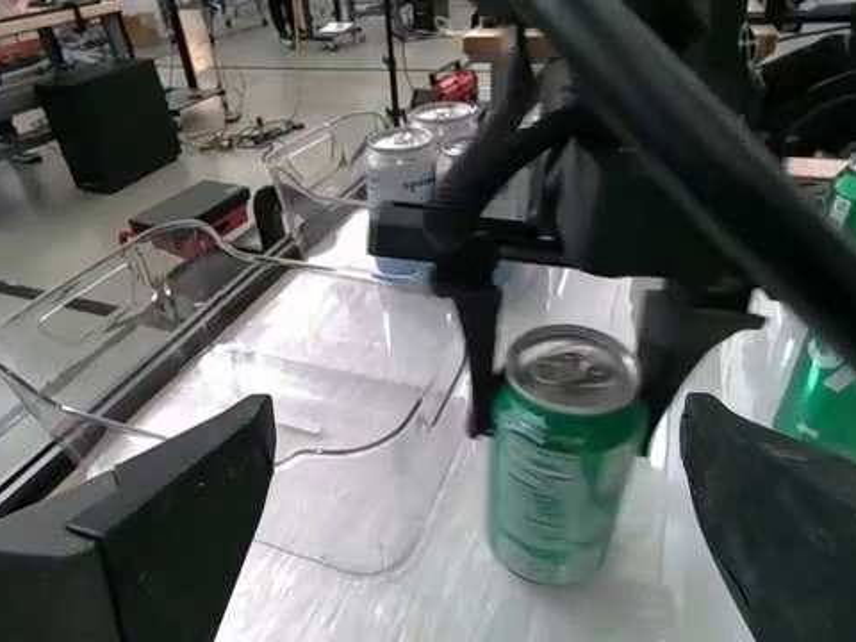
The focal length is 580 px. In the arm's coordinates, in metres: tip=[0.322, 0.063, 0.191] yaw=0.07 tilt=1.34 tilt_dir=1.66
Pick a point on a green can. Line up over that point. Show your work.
Green can: pixel (571, 416)
Where the gripper would land: below the image
Gap right in the image ≈ 0.038 m
Gap up in the image ≈ 0.078 m
Image right, in the arm's axes = (cos(yaw), sin(yaw)) = (cos(0.07), sin(0.07)) = (0.998, 0.070)
Image up, in the arm's axes = (-sin(yaw), cos(yaw)) = (-0.070, 0.998)
Move = gap right × image right + gap up × image up = 0.038 × (0.998, 0.070) + 0.078 × (-0.070, 0.998) = (0.032, 0.081) m
New position = tip + move = (0.322, 0.063) + (0.032, 0.081) = (0.354, 0.144) m
Distance to move = √(0.032² + 0.081²) = 0.087 m
Lined up before moving (within 0.02 m)? 0.087 ≥ 0.02, so no
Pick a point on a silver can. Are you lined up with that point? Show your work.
Silver can: pixel (400, 148)
Where the gripper would land: below the image
Gap right in the image ≈ -0.037 m
Gap up in the image ≈ 0.388 m
Image right, in the arm's axes = (cos(yaw), sin(yaw)) = (cos(0.07), sin(0.07)) = (0.998, 0.070)
Image up, in the arm's axes = (-sin(yaw), cos(yaw)) = (-0.070, 0.998)
Move = gap right × image right + gap up × image up = -0.037 × (0.998, 0.070) + 0.388 × (-0.070, 0.998) = (-0.064, 0.385) m
New position = tip + move = (0.322, 0.063) + (-0.064, 0.385) = (0.258, 0.448) m
Distance to move = √((-0.064)² + 0.385²) = 0.390 m
Lined up (within 0.02 m)? 0.390 ≥ 0.02, so no
